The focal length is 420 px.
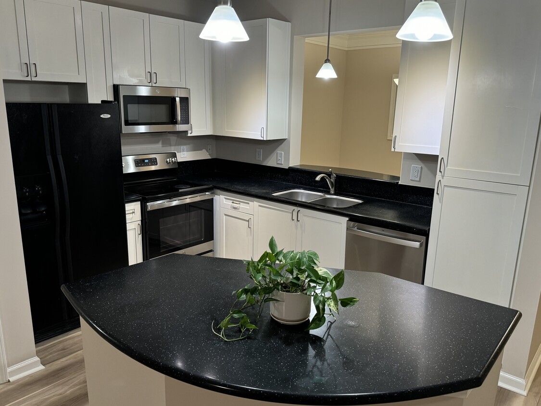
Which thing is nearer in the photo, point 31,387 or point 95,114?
point 31,387

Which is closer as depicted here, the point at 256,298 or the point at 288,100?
the point at 256,298

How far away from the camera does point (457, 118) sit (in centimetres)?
242

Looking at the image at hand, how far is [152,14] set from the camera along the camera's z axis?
377cm

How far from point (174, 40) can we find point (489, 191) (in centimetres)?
286

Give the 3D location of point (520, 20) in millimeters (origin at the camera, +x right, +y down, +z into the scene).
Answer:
(1295, -943, 2152)

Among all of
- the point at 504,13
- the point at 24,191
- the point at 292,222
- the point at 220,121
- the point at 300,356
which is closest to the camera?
the point at 300,356

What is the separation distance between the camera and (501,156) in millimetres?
2305

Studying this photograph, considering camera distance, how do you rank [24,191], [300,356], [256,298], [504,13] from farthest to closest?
[24,191] → [504,13] → [256,298] → [300,356]

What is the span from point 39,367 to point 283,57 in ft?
10.0

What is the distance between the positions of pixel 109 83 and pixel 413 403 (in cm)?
313

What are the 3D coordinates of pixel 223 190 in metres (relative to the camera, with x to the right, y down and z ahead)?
(-0.44, -0.11, 3.88)

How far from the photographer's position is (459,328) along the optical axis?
1420 mm

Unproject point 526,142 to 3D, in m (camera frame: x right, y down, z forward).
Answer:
(1.37, -0.32, 2.21)

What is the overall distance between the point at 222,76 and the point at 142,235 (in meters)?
1.71

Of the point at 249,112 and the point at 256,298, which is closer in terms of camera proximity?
the point at 256,298

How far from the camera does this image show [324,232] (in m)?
3.19

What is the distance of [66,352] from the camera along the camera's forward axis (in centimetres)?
279

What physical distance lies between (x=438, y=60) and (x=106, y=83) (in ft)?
8.13

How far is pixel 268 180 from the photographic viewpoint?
4.24 metres

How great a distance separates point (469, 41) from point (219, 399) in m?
2.22

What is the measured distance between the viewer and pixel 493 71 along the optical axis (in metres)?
2.26

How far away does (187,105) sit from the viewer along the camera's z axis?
388 cm
